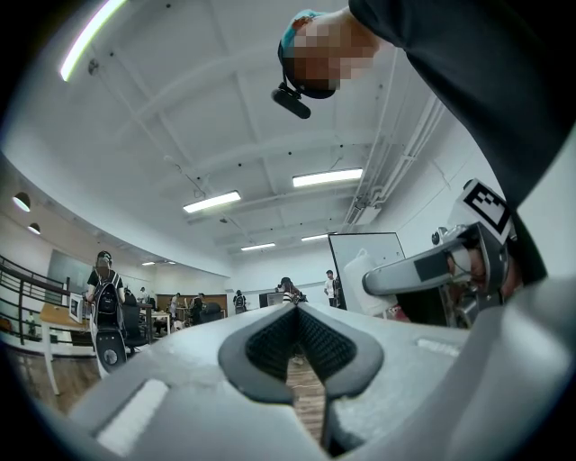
Q: Does point (177, 268) sit beyond the 13 feet mark from the camera?
A: yes
Q: how far apart point (328, 197) and point (412, 206)
Measure in feet. Roughly is fine.
A: 7
Q: point (232, 186) or point (367, 144) nearer to camera
A: point (367, 144)
Q: Point (412, 206) or point (193, 260): which one is farther away from the camera?
A: point (193, 260)
Q: Depth reading at point (372, 192)? Measure in feet. Roughly is fine.
A: 9
Q: i need the depth for point (328, 197)
Measure in feet. Roughly is fine.
A: 11
